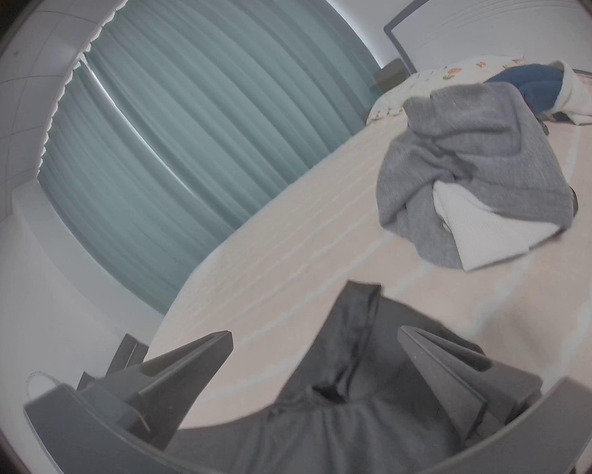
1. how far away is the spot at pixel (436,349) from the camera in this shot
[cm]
about 5.6 cm
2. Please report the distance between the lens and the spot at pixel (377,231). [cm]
about 25.0 cm
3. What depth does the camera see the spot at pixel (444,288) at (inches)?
about 5.1 in
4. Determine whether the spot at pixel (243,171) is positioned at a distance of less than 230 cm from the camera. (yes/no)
yes
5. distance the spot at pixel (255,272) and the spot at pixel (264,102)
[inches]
about 46.2 in
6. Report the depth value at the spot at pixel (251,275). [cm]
about 44.1 cm
